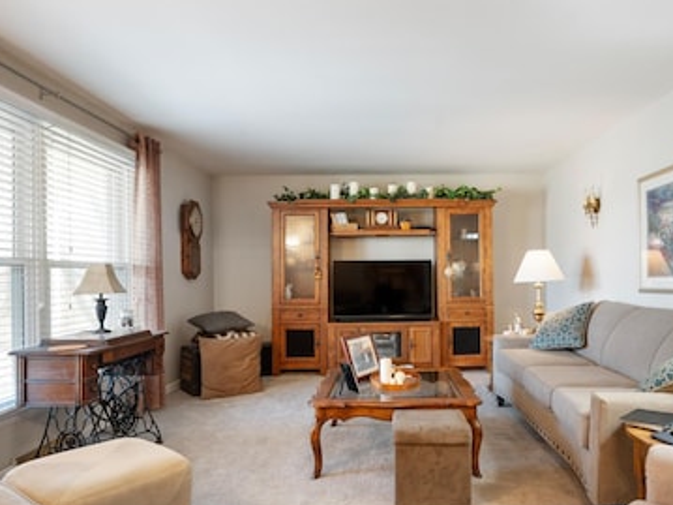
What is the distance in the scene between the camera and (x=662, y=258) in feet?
10.3

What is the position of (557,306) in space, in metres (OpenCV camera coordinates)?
(2.47, 0.60, 5.10)

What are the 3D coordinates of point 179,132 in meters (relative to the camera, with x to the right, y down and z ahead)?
(-1.32, -1.02, 4.39)

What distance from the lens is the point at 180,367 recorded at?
5033 mm

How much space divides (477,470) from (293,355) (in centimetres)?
319

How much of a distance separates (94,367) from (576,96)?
3548 millimetres

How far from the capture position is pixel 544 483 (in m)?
2.45

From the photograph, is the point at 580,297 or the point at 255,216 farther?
the point at 255,216

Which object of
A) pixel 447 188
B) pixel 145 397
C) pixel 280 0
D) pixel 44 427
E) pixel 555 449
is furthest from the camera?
pixel 447 188

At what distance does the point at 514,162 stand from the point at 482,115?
1725 mm

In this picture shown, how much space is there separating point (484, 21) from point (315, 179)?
3748 millimetres

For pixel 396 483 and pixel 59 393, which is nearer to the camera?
pixel 396 483

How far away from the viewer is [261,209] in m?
6.07

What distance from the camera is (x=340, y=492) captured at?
2495 millimetres

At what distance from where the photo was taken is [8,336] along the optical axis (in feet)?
10.2

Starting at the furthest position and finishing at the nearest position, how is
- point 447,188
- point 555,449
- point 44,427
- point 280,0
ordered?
point 447,188
point 44,427
point 555,449
point 280,0

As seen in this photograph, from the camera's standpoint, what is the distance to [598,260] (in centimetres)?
419

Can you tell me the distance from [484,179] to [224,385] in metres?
3.75

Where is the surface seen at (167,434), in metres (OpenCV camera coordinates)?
(-1.18, 1.31, 3.60)

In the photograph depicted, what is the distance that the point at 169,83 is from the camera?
130 inches

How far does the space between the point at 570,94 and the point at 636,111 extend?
73cm

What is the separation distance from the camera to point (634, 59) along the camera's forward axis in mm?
2689

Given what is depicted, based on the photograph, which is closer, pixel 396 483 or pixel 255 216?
pixel 396 483
